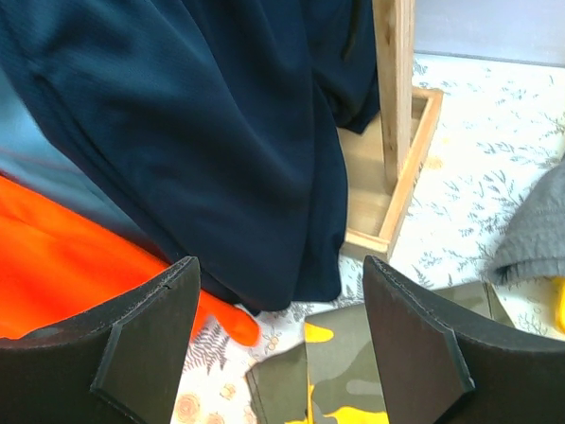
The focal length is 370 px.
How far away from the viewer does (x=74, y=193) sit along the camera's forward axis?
0.244 m

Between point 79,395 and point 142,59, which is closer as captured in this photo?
point 79,395

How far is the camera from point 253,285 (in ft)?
0.941

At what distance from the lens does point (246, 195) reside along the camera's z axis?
0.790 ft

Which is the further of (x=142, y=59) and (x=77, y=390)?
(x=142, y=59)

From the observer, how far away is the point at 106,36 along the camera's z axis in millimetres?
129

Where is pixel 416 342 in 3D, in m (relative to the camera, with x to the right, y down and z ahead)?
(0.032, 0.031, 0.088)

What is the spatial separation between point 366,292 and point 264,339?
345 mm

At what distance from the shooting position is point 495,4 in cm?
49.5

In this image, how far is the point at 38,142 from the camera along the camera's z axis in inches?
7.93

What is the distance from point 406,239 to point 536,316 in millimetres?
156

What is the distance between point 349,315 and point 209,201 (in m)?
0.270

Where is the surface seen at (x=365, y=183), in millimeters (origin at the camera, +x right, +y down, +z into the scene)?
(113, -39, 505)

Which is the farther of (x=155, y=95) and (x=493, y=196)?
(x=493, y=196)

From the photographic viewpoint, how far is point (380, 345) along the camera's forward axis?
12.0 centimetres

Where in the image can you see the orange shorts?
(47, 260)

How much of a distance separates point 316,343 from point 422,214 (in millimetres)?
209

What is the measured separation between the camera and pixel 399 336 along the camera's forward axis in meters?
0.100
